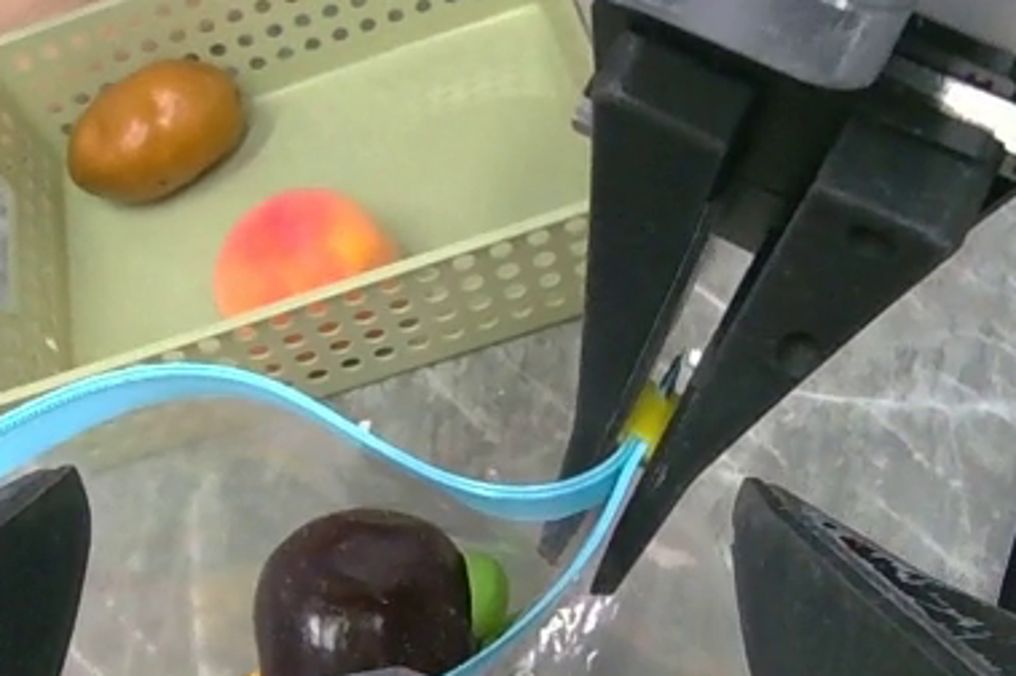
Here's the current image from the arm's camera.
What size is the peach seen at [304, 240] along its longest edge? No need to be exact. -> ~7cm
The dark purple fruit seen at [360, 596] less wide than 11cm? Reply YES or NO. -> YES
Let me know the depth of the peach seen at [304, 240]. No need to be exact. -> ~46cm
